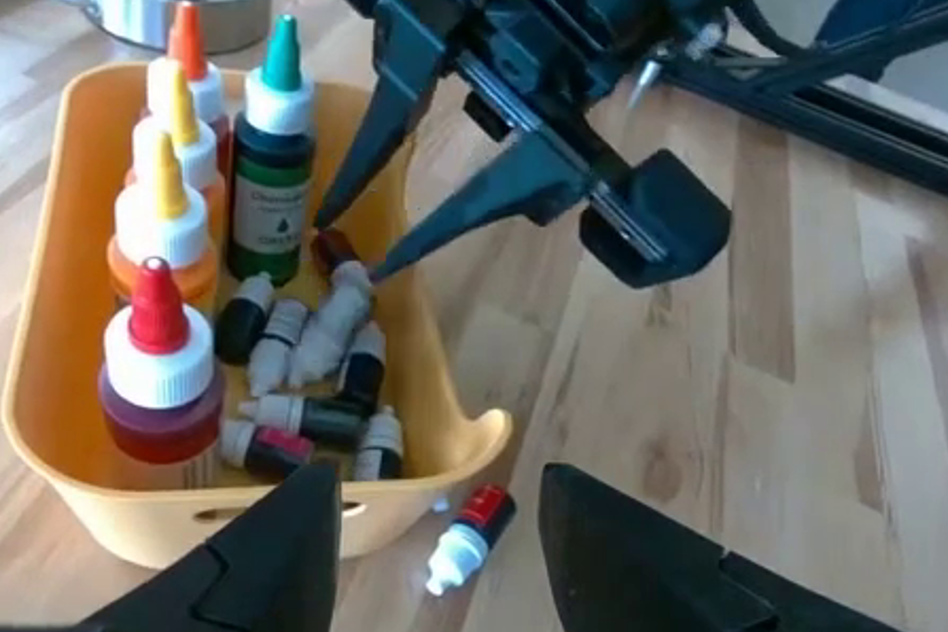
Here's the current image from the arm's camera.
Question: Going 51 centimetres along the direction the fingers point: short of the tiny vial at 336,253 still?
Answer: No

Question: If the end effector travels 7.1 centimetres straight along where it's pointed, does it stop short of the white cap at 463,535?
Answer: Yes

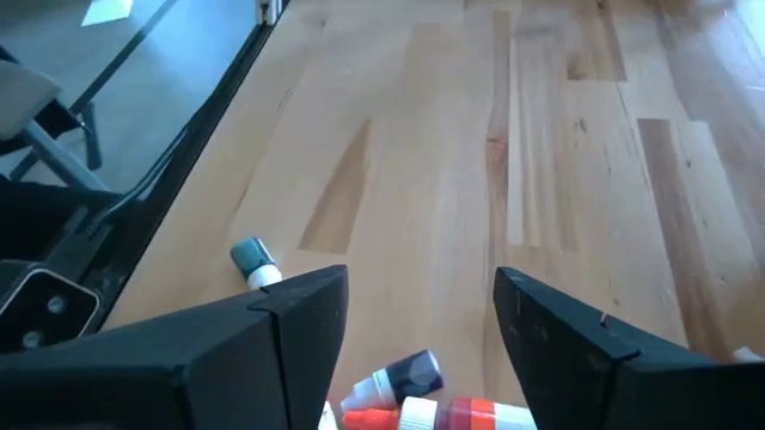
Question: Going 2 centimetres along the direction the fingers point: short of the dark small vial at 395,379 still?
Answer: Yes

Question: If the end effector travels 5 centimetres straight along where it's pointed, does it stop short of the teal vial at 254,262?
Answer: Yes

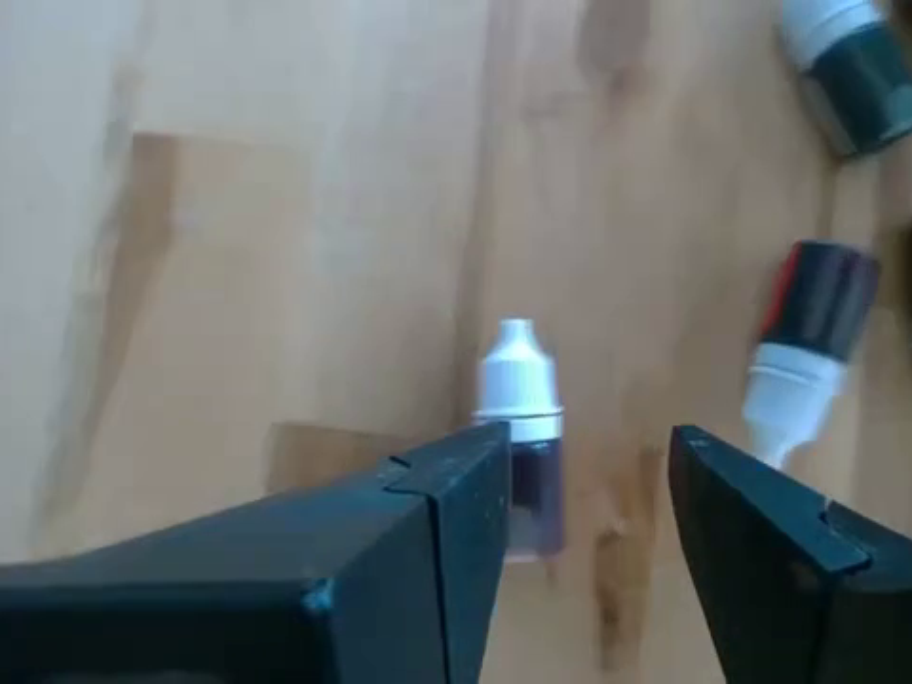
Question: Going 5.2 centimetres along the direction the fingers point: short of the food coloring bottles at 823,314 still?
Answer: No

